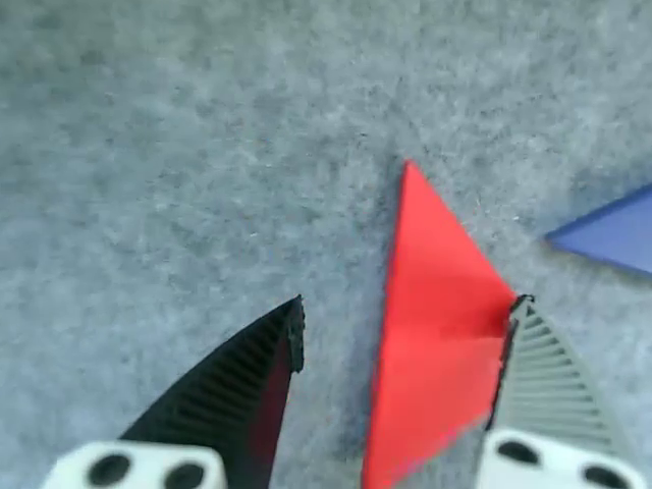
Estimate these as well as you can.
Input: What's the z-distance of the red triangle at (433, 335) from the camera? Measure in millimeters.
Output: The red triangle at (433, 335) sits about 126 mm away.
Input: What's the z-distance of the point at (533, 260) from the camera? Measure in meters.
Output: The point at (533, 260) sits about 0.124 m away.
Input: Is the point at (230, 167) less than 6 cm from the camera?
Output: No.
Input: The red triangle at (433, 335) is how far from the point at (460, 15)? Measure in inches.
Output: Estimated: 3.3 in.
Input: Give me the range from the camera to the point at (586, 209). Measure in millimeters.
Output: Its depth is about 121 mm.
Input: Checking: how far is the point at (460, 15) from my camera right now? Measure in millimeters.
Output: About 117 mm from the camera.
